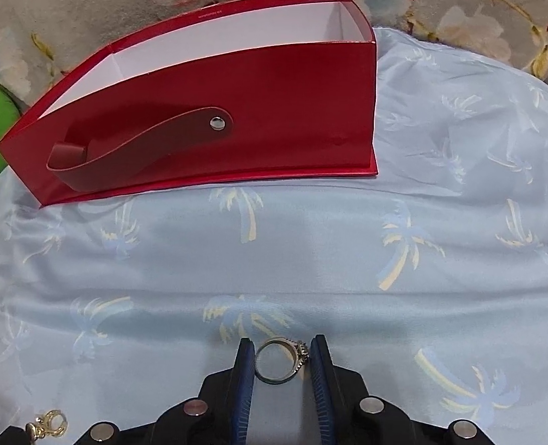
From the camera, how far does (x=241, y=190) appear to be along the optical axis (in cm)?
19.6

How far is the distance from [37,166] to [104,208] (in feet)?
0.308

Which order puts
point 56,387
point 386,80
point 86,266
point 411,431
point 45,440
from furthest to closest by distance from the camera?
point 386,80
point 86,266
point 56,387
point 45,440
point 411,431

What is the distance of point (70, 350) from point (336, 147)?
200 mm

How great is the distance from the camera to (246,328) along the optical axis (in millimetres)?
129

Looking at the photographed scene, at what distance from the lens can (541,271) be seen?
5.00 inches

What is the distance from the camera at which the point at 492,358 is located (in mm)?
101

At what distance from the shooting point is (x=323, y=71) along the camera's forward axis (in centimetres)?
15.3

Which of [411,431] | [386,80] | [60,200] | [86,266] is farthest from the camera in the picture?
[386,80]

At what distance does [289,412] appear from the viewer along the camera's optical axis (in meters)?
0.103

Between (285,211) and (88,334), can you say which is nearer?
(88,334)

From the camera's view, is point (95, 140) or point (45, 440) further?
point (95, 140)

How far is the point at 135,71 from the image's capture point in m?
0.387

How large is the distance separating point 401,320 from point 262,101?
0.139 m

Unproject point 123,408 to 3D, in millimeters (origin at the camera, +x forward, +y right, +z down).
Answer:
(108, -68, 80)

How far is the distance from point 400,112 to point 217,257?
226mm

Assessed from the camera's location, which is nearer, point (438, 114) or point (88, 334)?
point (88, 334)

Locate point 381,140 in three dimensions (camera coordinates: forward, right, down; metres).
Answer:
(0.239, 0.086, -0.070)

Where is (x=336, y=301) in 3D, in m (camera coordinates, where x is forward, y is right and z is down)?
(0.131, 0.027, 0.034)

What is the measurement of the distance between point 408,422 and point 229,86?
0.577 feet

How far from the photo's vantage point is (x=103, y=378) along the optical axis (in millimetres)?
119

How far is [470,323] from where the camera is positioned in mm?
115

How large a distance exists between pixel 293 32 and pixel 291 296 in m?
0.343
